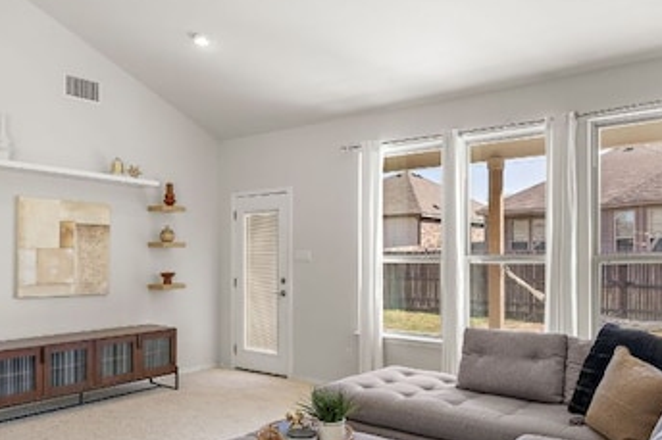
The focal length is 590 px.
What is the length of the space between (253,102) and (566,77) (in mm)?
2702

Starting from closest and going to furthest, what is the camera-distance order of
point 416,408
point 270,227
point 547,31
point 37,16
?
point 416,408 < point 547,31 < point 37,16 < point 270,227

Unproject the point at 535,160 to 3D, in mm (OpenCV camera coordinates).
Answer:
(1571, -446, 4694)

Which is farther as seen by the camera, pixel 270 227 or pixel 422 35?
pixel 270 227

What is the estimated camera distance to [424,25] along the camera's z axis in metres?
4.14

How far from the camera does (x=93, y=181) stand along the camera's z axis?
5.27 meters

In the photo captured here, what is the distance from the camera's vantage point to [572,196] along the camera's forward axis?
428 centimetres

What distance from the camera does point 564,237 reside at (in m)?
4.27

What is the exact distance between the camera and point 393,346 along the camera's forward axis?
5.24m

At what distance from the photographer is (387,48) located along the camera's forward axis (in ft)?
14.6

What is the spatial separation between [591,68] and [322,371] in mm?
3426

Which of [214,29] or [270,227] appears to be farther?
[270,227]

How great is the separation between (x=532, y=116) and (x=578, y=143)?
0.42 metres

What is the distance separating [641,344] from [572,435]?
0.60m

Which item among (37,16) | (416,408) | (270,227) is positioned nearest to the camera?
(416,408)

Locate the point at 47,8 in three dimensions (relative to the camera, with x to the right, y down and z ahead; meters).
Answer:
(-2.36, -1.74, 4.91)

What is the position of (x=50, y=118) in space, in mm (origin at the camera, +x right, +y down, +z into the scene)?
(-2392, -859, 4983)

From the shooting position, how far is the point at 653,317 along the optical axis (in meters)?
4.10

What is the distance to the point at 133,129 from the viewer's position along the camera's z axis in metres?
5.63

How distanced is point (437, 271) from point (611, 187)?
150 cm

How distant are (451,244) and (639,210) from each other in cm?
135

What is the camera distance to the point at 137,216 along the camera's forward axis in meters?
5.65

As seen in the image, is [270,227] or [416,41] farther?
[270,227]
